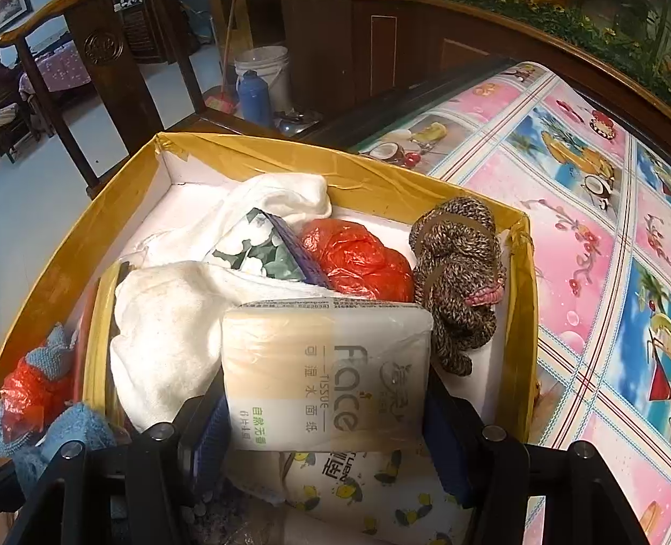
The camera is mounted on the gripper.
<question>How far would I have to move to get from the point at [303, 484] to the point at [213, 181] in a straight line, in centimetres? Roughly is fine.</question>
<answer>about 18 centimetres</answer>
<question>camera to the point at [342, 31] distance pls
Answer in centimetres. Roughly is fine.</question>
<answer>about 108 centimetres</answer>
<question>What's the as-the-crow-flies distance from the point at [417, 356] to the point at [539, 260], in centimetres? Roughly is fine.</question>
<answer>about 15 centimetres</answer>
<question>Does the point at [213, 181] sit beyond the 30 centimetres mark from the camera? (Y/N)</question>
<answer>N</answer>
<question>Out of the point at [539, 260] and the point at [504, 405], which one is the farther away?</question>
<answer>the point at [539, 260]</answer>
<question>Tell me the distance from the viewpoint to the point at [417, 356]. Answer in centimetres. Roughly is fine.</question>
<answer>about 9 centimetres</answer>
